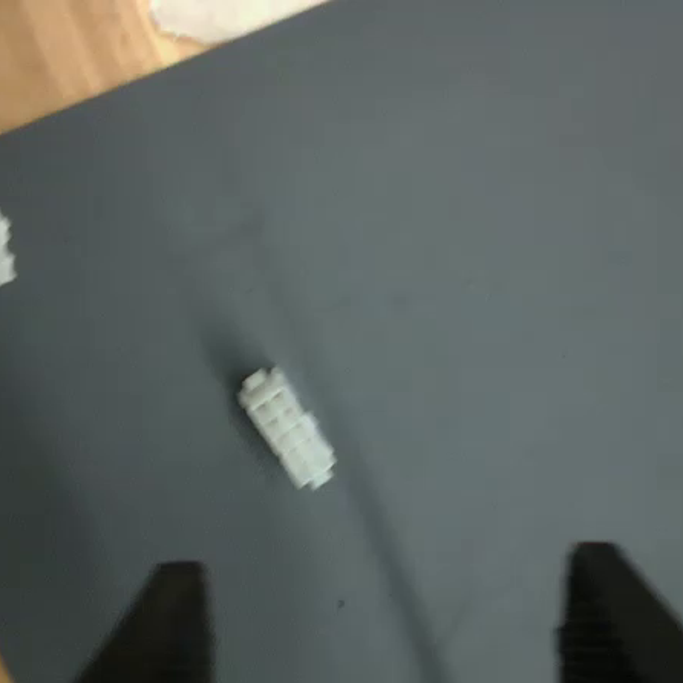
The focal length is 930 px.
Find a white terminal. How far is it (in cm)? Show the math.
Location: (285, 428)
Endpoints: (251, 373), (325, 482)
Span in the image = √((325 − 251)² + (482 − 373)²) = 132 px
Physical span ≈ 3.2 cm
Distance from the camera = focal length × physical span / span in the image = 930 × 3.2 / 132 = 22.5 cm
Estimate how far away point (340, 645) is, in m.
0.245
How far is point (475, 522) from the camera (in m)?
0.246
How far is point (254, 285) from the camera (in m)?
0.231
